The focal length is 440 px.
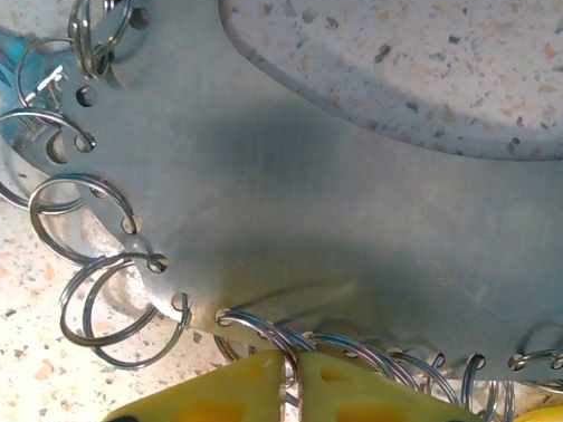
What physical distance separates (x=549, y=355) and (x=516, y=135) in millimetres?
52

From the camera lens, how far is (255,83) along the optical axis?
0.088m

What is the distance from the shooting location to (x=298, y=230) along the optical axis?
3.68 inches

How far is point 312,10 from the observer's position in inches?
3.49

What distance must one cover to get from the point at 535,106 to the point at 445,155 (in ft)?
0.076

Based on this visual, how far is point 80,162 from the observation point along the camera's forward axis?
9.1 cm

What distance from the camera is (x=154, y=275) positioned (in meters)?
0.095

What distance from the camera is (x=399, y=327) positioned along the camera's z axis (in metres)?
0.099

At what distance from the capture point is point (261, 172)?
91 mm

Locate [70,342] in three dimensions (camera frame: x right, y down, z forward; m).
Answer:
(-0.049, 0.031, 0.101)

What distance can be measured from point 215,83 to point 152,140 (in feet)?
0.057

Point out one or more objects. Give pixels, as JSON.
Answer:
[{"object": "keyring", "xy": [254, 320]}]

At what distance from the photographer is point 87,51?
0.086 metres

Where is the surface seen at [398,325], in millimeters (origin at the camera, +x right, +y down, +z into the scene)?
(27, 26, 98)

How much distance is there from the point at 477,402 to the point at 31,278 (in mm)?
110
